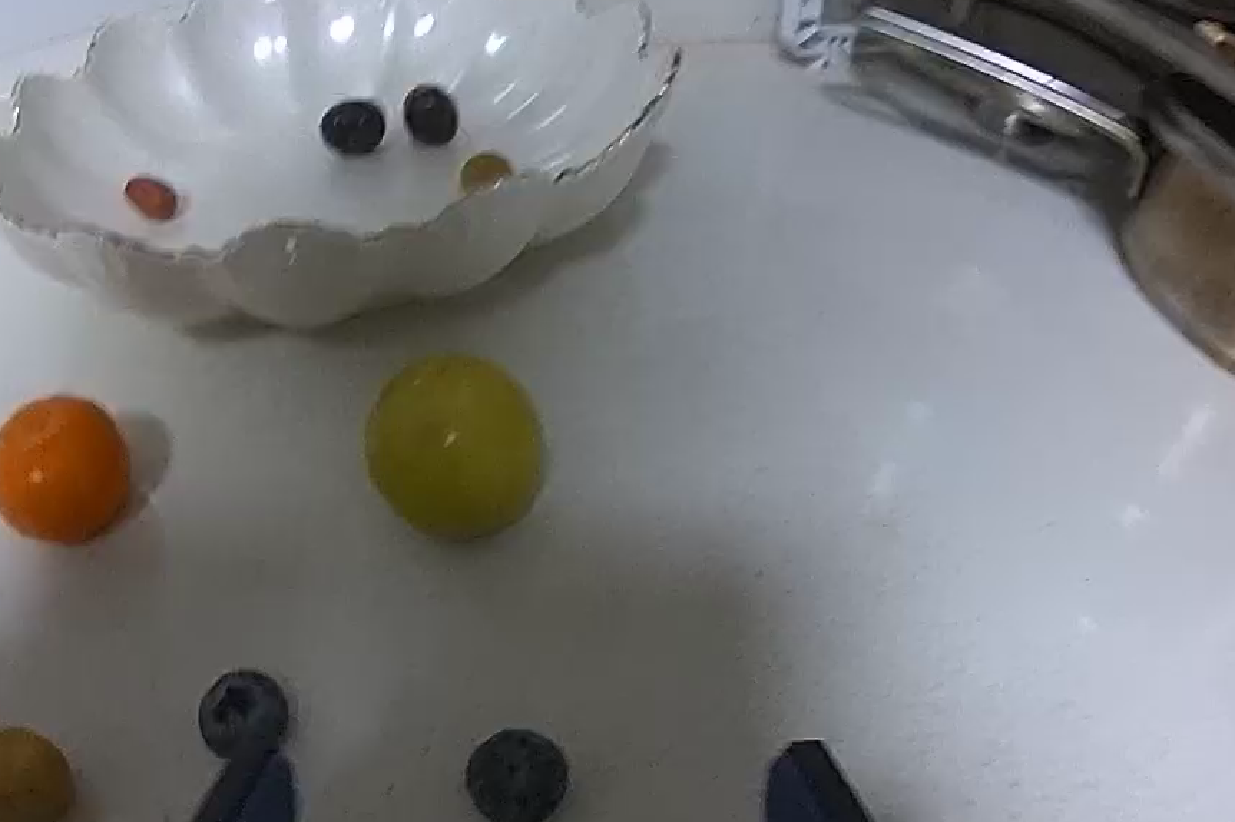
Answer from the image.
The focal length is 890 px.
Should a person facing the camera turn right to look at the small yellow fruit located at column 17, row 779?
yes
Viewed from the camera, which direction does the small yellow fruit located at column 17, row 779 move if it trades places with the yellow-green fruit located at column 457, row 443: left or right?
right
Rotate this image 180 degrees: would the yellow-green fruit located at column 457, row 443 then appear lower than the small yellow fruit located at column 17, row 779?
yes
